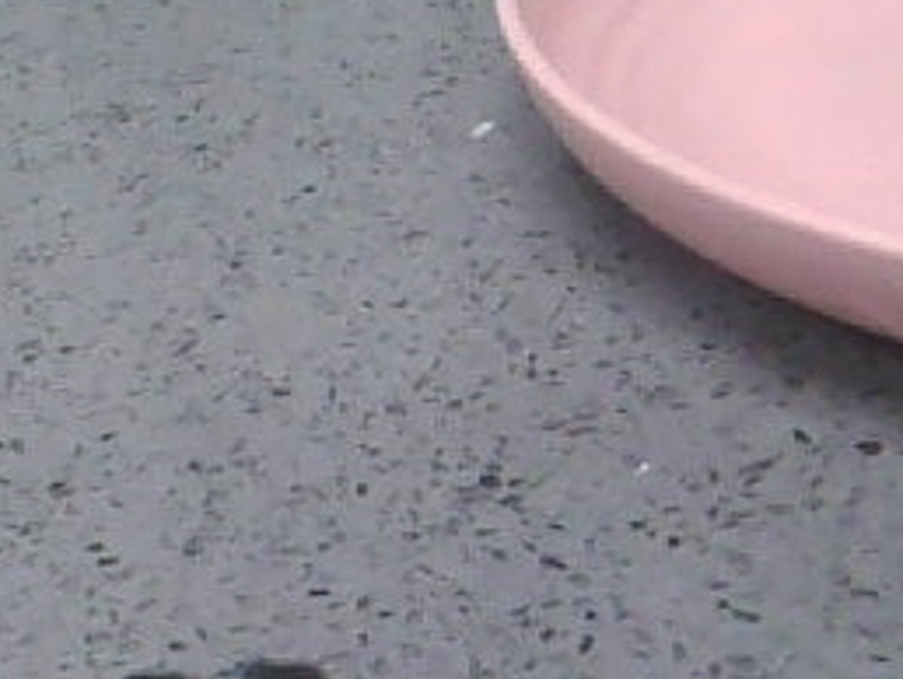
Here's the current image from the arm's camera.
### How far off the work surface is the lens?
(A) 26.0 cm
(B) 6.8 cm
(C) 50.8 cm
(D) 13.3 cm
(D) 13.3 cm

